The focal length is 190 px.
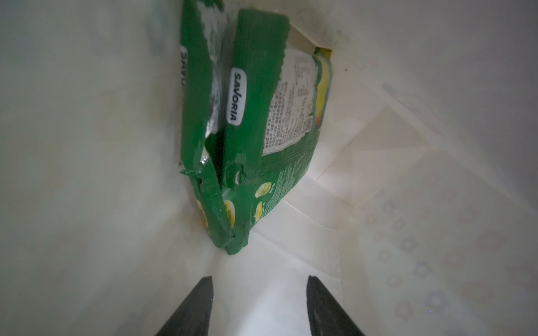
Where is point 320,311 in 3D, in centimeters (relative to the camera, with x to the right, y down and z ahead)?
(2.5, 5.1, 7.7)

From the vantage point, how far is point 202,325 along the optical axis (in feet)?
0.250

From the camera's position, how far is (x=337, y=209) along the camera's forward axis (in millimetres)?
251

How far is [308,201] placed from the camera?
0.238m

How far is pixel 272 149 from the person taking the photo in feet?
0.370

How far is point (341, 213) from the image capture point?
0.252 metres

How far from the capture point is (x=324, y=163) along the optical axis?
24.9 cm

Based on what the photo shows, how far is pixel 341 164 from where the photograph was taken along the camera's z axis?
248mm

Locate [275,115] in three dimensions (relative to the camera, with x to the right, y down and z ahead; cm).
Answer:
(0.8, -3.3, 10.3)

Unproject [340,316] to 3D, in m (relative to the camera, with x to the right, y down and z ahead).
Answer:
(0.029, 0.046, 0.067)

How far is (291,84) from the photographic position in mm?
108

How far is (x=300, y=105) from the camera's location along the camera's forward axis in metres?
0.122
